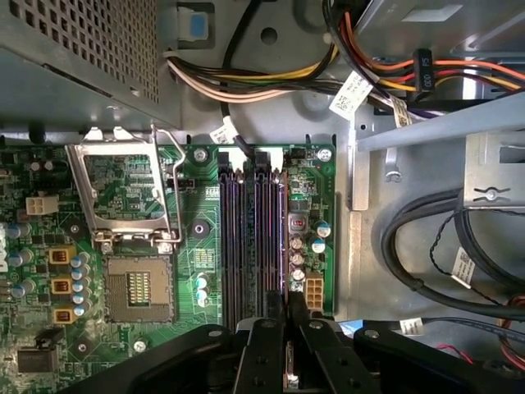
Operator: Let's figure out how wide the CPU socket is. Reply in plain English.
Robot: My estimate is 40 millimeters.
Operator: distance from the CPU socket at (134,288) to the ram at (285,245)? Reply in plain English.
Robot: It comes to 95 millimeters.
